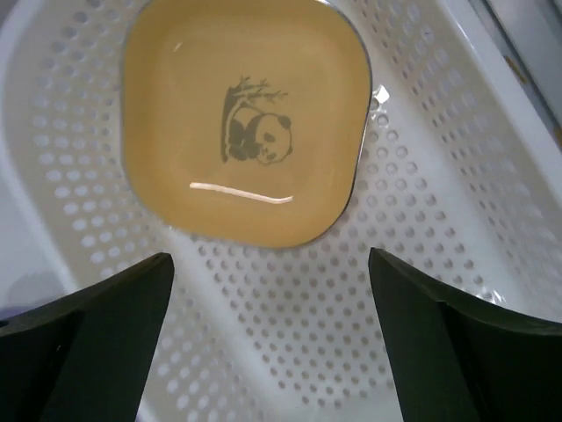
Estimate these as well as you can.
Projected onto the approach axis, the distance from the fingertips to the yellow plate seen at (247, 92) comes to 12.6 cm.
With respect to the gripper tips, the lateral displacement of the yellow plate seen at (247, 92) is 1.8 cm left.
